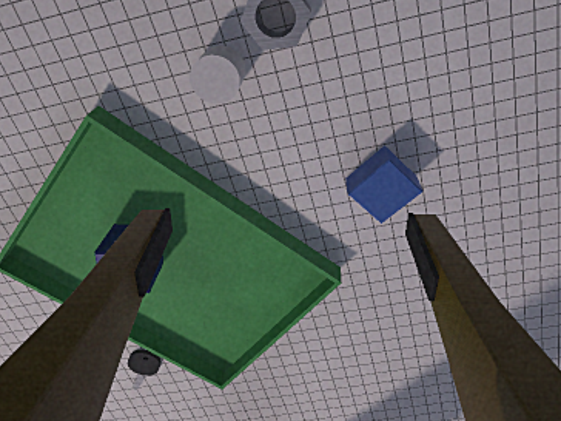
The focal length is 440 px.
With respect to the gripper tips, the lateral displacement of the key at x=144, y=364 is 4.9 inches to the left.
In the wrist camera view, aligning the jaws with the tray at x=205, y=258 takes a move of 2.5 inches to the left and 5.0 inches down.
The TCP must translate sideways to align with the cap at x=218, y=74, by 1.6 inches to the left.
For the tool tip to get to the nut at x=261, y=28, move it 0.7 inches to the left, 1.4 inches up and 4.9 inches forward.
The axial distance from the jaws to the key at x=144, y=364 is 5.3 inches.
To center on the block at x=382, y=185, the arm must translate right.
The spot at x=412, y=119 is at a depth of 10.4 inches.
